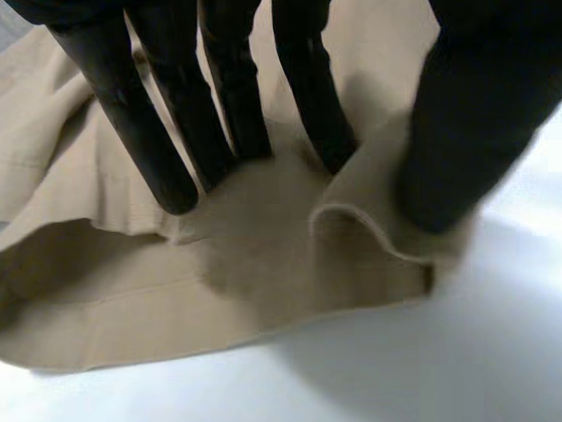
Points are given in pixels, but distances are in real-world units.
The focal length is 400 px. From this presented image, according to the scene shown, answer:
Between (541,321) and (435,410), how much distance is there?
0.08 meters

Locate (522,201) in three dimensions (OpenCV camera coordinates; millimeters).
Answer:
(162, -6, 259)

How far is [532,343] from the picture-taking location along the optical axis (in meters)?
0.21

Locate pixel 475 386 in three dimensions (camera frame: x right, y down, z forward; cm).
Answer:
(10.7, 9.6, 20.9)

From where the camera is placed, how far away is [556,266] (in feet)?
0.76

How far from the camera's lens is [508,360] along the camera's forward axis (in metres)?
0.21

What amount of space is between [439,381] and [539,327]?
6.6cm

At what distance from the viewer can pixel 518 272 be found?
0.772 feet

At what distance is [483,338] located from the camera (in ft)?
0.72

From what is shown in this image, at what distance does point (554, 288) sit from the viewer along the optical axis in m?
0.23

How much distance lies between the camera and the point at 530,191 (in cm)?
26.1

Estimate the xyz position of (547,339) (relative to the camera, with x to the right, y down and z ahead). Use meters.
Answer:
(0.149, 0.072, 0.213)

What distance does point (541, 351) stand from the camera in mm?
210

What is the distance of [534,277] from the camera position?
0.23 meters

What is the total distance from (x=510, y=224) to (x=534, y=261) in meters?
0.03
